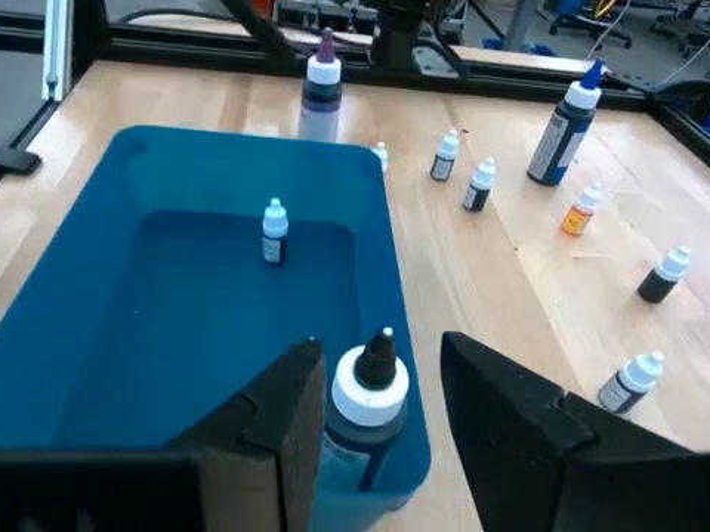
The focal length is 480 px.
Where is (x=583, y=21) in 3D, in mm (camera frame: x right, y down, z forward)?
(1789, -1920, 3813)

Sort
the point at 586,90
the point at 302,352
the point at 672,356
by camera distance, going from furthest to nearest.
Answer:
the point at 586,90
the point at 672,356
the point at 302,352

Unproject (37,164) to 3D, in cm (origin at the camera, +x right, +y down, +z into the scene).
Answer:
(-26.7, -8.5, 39.3)

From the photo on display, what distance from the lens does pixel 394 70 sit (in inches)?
23.83

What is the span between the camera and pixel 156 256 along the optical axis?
1.097 feet

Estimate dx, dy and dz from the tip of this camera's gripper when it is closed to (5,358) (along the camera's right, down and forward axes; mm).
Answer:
(-157, 20, 90)

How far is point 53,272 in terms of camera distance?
24.0 centimetres

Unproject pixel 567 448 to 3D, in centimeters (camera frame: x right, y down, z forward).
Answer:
(2.6, 2.3, 6.0)

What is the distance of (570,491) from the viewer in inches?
2.36

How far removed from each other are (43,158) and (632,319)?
0.493 metres

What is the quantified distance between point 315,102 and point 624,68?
3.618 m

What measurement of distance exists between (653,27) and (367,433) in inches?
204.99

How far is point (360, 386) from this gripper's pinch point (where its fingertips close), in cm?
7.1

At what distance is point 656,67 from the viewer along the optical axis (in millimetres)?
3388

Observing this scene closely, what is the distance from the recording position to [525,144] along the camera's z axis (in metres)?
0.547

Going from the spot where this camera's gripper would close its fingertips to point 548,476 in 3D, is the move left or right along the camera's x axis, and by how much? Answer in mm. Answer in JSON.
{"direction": "right", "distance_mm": 19}

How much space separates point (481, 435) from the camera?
8.4 cm

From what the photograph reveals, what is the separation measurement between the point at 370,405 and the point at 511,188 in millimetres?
357

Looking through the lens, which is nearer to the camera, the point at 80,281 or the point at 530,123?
the point at 80,281

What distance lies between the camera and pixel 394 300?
0.258 metres

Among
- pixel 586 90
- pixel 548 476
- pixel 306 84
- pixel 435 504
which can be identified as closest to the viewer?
pixel 548 476

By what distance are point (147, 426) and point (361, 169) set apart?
224mm

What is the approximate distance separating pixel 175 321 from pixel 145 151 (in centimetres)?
13.1

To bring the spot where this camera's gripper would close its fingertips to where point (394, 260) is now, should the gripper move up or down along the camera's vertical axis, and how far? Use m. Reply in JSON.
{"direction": "up", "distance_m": 0.022}

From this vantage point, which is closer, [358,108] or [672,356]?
[672,356]

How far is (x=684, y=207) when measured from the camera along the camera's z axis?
19.45 inches

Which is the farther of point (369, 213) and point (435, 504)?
point (369, 213)
